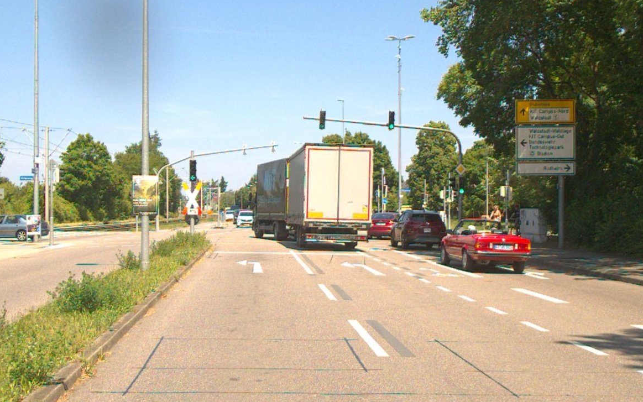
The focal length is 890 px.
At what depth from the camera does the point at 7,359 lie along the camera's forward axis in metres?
7.88

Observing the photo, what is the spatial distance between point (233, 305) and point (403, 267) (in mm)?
10909

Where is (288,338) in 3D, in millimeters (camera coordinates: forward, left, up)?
(10746, 394, -1574)

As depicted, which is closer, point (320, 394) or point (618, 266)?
point (320, 394)

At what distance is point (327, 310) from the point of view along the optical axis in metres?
13.8

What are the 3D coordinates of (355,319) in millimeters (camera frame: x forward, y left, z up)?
(12777, -483, -1616)

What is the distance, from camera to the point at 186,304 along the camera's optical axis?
14230 millimetres

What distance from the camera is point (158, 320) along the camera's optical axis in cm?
1220

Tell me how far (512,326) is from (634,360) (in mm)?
2818

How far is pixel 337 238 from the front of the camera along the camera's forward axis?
108 feet

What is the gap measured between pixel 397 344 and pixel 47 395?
479 cm

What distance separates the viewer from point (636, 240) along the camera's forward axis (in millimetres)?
29125

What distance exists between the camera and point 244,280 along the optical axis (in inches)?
747

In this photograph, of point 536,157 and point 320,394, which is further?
point 536,157

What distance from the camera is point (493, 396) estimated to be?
7613mm

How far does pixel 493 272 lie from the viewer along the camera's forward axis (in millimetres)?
23731

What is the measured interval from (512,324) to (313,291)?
5195 millimetres

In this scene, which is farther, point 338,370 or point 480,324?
point 480,324

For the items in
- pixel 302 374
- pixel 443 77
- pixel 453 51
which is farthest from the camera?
pixel 443 77

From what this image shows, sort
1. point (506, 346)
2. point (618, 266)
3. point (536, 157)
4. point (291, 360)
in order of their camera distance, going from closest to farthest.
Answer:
point (291, 360), point (506, 346), point (618, 266), point (536, 157)

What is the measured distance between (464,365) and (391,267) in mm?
15242

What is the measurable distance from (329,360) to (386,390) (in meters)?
1.58

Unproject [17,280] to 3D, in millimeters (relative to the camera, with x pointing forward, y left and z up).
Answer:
(18781, 6499, -1606)
